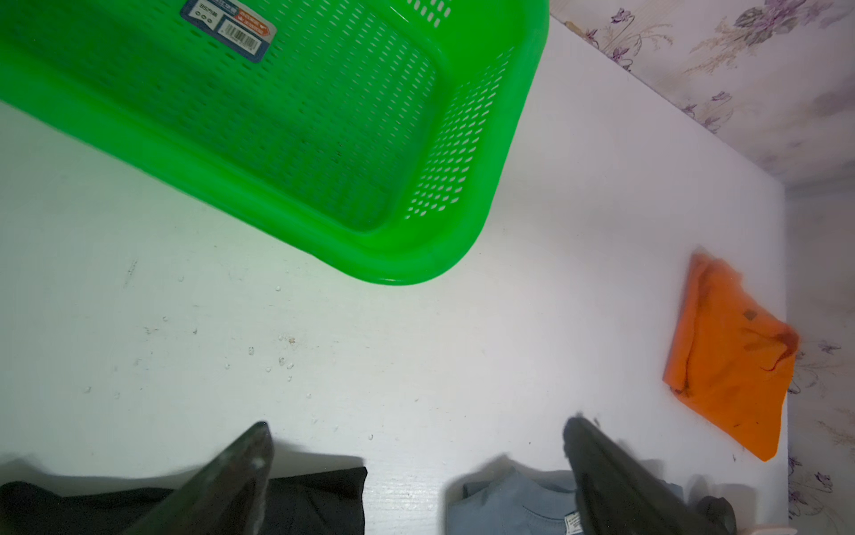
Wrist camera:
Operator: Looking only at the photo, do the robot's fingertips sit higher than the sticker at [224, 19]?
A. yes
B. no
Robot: B
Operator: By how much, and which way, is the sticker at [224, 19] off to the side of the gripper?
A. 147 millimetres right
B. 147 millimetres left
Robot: B
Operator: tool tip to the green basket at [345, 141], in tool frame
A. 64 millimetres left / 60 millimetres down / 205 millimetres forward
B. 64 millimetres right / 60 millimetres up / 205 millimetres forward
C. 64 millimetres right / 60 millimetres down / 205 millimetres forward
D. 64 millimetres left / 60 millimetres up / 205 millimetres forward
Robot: D
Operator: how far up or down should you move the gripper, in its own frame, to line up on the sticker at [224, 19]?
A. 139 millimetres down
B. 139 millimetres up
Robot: B
